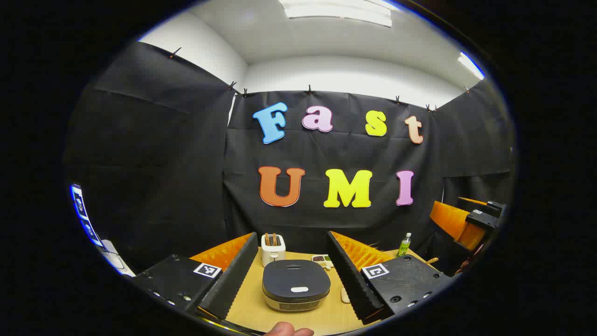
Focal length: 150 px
The camera sees the spot at pixel x=235, y=117 at a depth of 102.1 centimetres.
The camera sees the spot at pixel x=231, y=120 at a depth of 101.3 centimetres.
The camera sees the spot at pixel x=389, y=72 at a depth of 129.8 centimetres.
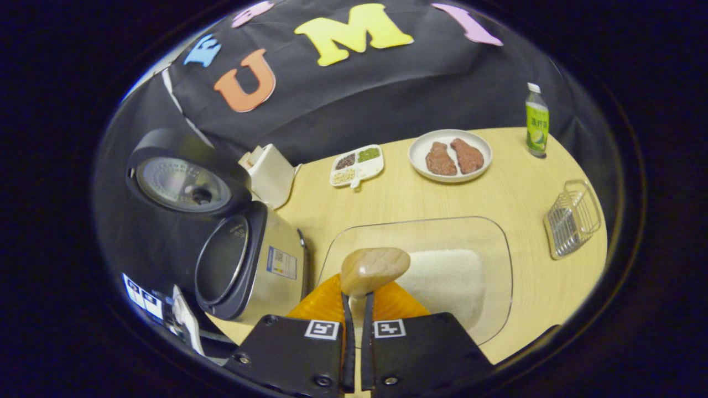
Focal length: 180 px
The camera sees the spot at pixel x=360, y=231 at a depth of 36.5 centimetres.
The camera sees the spot at pixel x=308, y=223 at a depth of 44.8 centimetres.
The camera sees the spot at pixel x=461, y=305 at a depth of 17.6 centimetres.
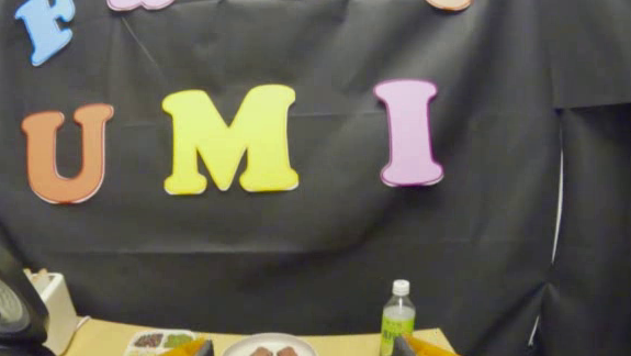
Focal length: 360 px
The camera sees the spot at pixel x=362, y=55 at a depth of 89.4 centimetres.
The camera sees the green bottle seen at x=397, y=319 at a depth of 57.5 centimetres.
The camera sees the spot at pixel x=534, y=354 at a depth of 82.4 centimetres.
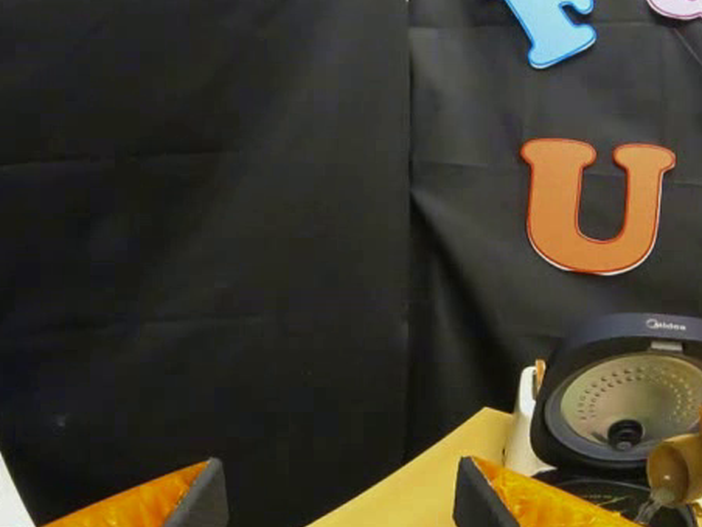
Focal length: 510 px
The camera sees the lid seen at x=662, y=327 at a depth of 36.6 centimetres.
The camera sees the spot at pixel x=362, y=243 at a depth of 101.9 centimetres.
The camera sees the spot at pixel x=84, y=364 at a depth of 73.3 centimetres.
